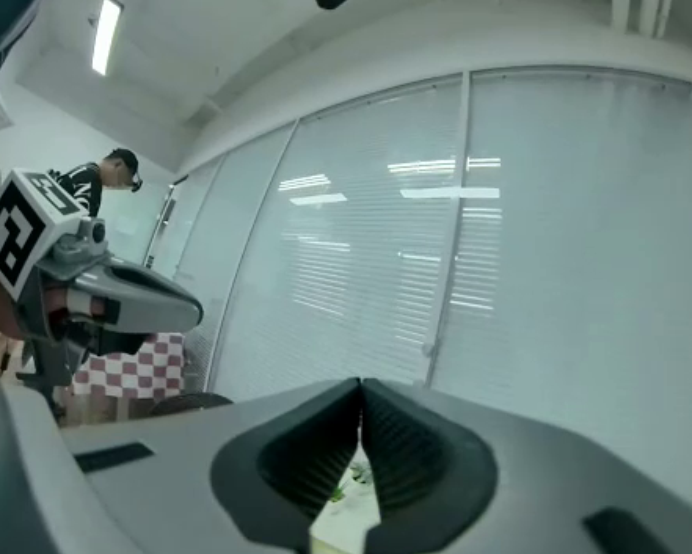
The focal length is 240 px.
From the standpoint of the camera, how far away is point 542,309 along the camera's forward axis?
504 millimetres

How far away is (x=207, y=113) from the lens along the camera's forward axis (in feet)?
9.037

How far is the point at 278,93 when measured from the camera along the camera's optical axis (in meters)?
1.694

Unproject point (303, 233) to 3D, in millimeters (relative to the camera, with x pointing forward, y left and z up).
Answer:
(1045, 191, 196)

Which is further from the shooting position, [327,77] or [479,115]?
[327,77]

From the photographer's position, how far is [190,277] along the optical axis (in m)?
1.623

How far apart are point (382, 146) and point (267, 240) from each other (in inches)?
28.33

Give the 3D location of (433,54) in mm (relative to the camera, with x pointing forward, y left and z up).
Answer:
(879, -442, 1155)

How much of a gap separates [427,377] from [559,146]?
2.776 ft

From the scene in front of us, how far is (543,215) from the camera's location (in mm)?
539

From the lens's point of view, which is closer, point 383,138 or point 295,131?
point 383,138

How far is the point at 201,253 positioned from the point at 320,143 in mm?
1168

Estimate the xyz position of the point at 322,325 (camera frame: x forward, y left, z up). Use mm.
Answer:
(869, 87, -179)

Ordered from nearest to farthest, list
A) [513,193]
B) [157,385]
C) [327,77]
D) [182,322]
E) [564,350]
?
1. [182,322]
2. [564,350]
3. [513,193]
4. [157,385]
5. [327,77]

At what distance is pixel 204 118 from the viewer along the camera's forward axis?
285.9cm

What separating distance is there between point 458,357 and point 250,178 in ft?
5.239

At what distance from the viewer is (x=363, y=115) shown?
1.045 m

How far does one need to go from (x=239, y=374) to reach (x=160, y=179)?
3.508 metres

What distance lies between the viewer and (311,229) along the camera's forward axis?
3.353 feet

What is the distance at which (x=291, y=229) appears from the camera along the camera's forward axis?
109.7 centimetres

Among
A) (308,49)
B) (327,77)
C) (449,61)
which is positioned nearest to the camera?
(449,61)

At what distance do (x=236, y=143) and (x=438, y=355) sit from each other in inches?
88.13

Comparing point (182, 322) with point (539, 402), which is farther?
point (539, 402)
